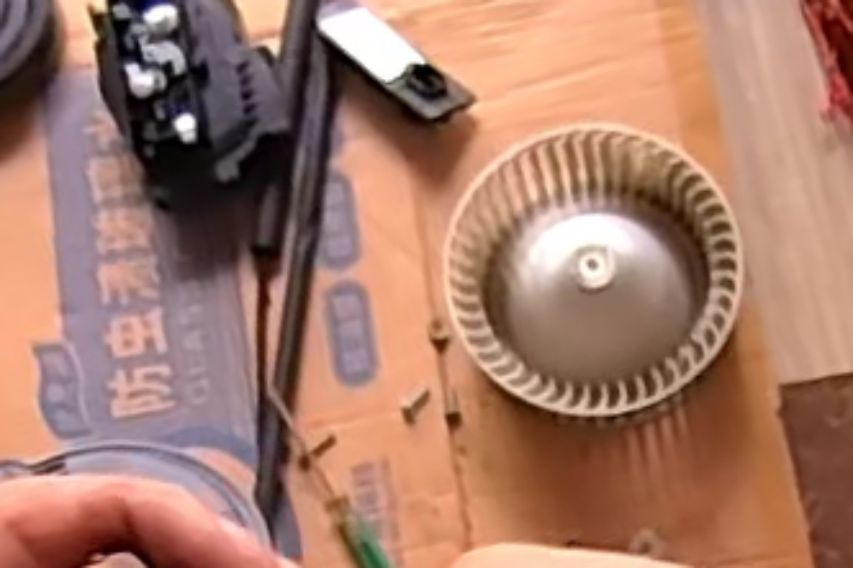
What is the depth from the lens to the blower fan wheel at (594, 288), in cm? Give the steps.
Edges: (443, 271), (744, 271)
True size across the line of sight: about 15.3 cm
Size in the image = 744 - 443 = 301 px
Focal length: about 1500 px
Distance from the camera = focal length * true size / size in the image = 1500 * 15.3 / 301 = 76.2 cm
